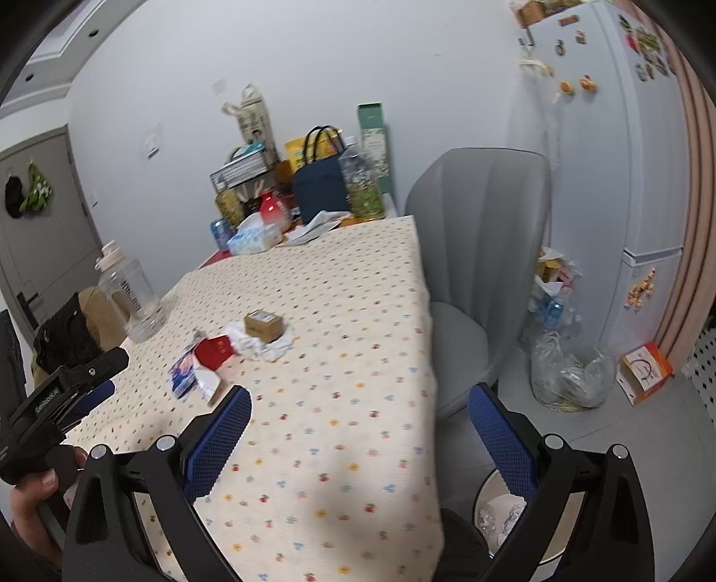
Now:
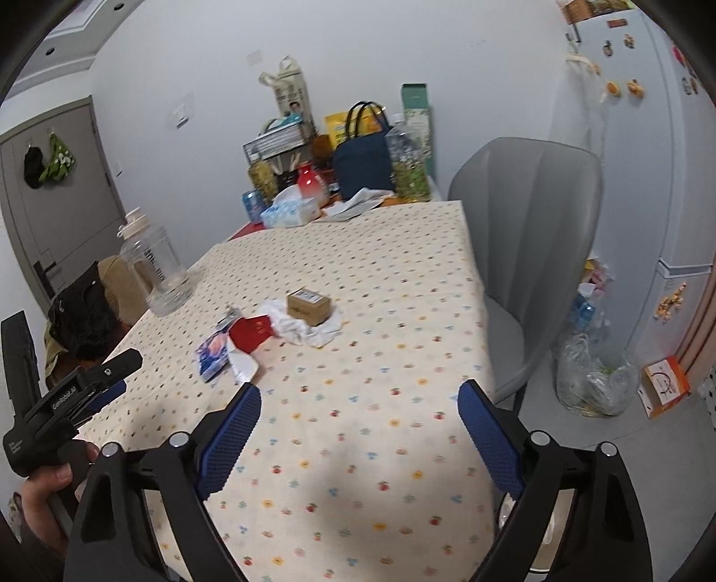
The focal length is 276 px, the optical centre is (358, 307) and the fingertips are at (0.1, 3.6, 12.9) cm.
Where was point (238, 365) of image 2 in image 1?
[202, 381]
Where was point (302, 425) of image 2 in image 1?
[257, 428]
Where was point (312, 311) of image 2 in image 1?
[265, 330]
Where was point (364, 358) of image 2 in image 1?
[311, 368]
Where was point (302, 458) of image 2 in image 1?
[256, 457]
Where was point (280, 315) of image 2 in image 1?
[240, 335]
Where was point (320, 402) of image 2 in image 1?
[272, 408]
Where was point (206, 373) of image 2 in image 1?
[177, 389]
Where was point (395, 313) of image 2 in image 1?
[341, 326]
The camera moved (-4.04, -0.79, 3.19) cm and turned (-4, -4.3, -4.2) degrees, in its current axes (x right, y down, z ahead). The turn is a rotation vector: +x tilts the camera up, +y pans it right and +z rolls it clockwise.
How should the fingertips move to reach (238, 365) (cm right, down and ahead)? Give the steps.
In image 1: (202, 381)
Lens distortion: too large to triangulate
Estimated depth ≈ 27.3 cm
Right of the camera ≈ -13.0 cm
Down from the camera ≈ 6.3 cm
From the fingertips = (right, down, depth) - fingertips = (-13.0, 6.3, 27.3) - (0.1, 3.6, 12.9) = (-13.1, 2.7, 14.4) cm
If I closed now, would that point be between the fingertips? no
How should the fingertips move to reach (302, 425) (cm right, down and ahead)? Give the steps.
In image 1: (257, 428)
Lens distortion: too large to triangulate
Estimated depth ≈ 22.7 cm
Right of the camera ≈ -4.9 cm
Down from the camera ≈ 10.6 cm
From the fingertips = (right, down, depth) - fingertips = (-4.9, 10.6, 22.7) - (0.1, 3.6, 12.9) = (-5.0, 7.0, 9.8) cm
If I closed now, would that point be between the fingertips? no
